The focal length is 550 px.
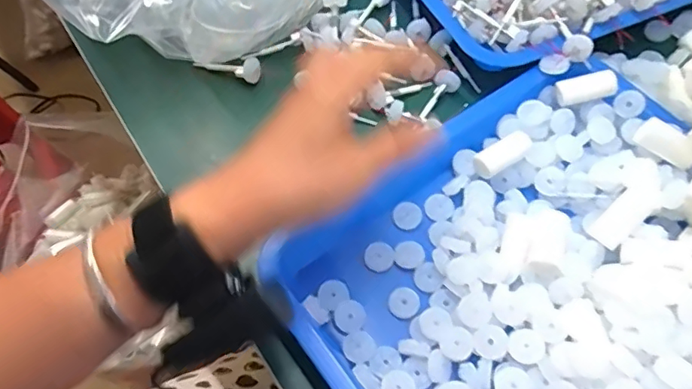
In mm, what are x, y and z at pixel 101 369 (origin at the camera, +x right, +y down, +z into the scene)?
(-321, 230, 686)

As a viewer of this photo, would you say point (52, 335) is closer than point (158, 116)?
Yes

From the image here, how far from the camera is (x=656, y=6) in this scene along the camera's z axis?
46.8 cm

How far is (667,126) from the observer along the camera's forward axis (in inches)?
16.03

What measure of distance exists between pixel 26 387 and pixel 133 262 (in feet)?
0.301

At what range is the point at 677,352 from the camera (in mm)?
332

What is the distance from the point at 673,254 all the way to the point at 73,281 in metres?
0.362

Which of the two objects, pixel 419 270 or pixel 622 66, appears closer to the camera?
pixel 419 270

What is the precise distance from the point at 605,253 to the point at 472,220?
9.0 cm

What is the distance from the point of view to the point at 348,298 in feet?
1.224

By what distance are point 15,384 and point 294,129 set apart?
190mm

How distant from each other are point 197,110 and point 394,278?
0.343 metres

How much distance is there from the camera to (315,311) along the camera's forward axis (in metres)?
0.365

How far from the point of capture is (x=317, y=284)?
0.379 m

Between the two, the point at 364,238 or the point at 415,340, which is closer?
the point at 415,340

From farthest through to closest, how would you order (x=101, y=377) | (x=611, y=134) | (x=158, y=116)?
(x=101, y=377)
(x=158, y=116)
(x=611, y=134)

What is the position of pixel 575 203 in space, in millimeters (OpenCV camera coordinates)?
(167, 7, 413)

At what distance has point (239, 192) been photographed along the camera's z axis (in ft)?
0.860

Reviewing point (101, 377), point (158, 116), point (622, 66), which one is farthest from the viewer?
point (101, 377)

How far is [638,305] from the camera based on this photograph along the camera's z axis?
0.349 m

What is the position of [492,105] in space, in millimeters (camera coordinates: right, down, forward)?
(113, -69, 439)

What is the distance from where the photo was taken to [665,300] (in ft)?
1.135

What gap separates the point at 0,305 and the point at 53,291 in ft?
0.085
